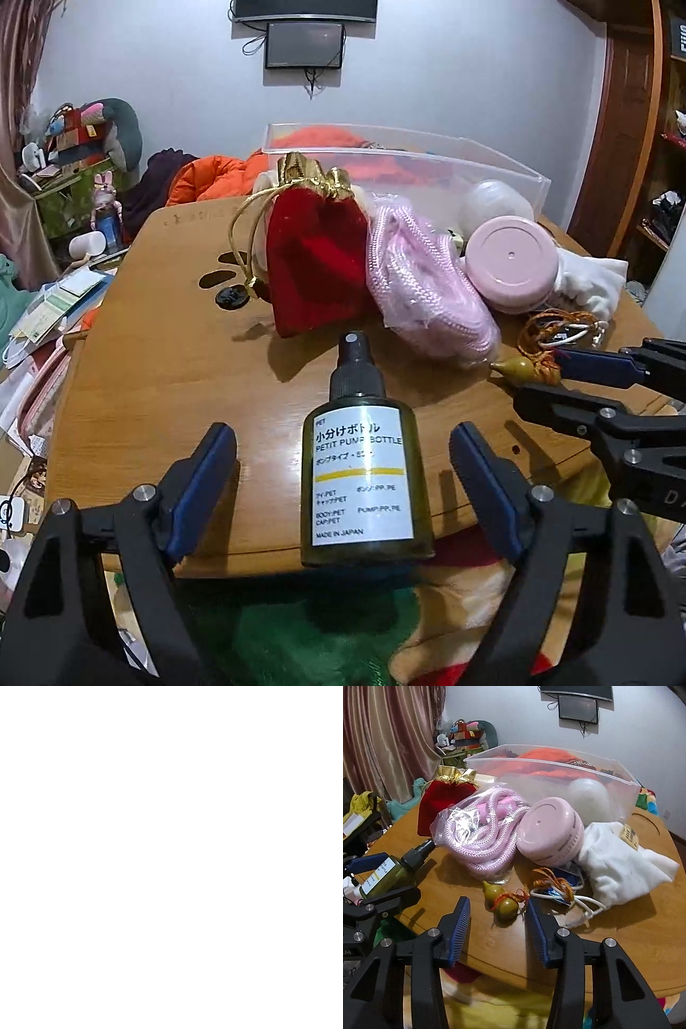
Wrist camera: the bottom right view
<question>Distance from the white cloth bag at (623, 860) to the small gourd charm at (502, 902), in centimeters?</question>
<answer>10.1 cm</answer>
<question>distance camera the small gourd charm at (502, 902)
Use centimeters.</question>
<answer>12.1 cm</answer>
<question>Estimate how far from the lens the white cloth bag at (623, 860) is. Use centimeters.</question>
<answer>10.6 cm</answer>
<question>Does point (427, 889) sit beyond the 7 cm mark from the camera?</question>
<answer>yes</answer>
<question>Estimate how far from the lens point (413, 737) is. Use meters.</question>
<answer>1.191 m</answer>
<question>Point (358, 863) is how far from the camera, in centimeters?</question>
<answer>11.9 cm</answer>
